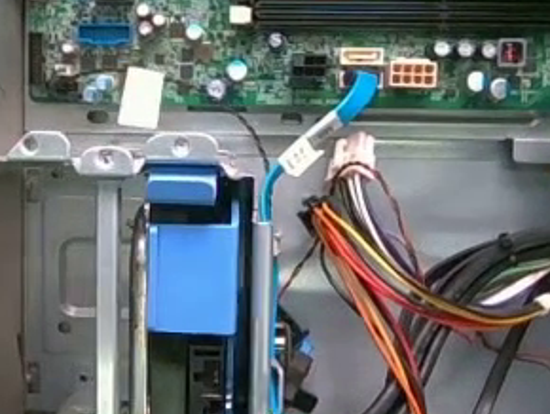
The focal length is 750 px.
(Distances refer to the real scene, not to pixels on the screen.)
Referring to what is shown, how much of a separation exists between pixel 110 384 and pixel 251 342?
0.037 metres

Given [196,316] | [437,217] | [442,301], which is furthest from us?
[437,217]

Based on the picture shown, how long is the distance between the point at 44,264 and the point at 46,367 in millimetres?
48

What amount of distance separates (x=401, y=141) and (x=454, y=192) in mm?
33

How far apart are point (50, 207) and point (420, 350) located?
171 mm

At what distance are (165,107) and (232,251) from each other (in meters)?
0.152

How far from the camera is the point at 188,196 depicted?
6.95 inches

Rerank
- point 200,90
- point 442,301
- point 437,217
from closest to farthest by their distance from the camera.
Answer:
point 442,301 < point 200,90 < point 437,217

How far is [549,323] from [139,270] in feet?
0.738

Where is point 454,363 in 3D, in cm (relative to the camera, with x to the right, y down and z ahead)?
(7.9, 7.0, 35.0)

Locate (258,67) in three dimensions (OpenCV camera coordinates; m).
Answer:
(-0.007, -0.059, 0.319)

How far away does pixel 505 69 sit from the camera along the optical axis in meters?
0.324

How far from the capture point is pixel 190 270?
0.597 ft

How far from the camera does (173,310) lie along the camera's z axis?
0.599ft

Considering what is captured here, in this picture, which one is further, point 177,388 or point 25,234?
point 25,234

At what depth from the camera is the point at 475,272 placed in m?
0.290

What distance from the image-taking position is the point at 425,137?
335mm

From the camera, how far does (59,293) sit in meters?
0.339

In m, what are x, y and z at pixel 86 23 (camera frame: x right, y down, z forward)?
(-0.080, -0.078, 0.309)

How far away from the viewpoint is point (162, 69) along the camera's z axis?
0.317 metres

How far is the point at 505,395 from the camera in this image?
1.165 feet

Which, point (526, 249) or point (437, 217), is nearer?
point (526, 249)

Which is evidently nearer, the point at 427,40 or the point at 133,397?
the point at 133,397
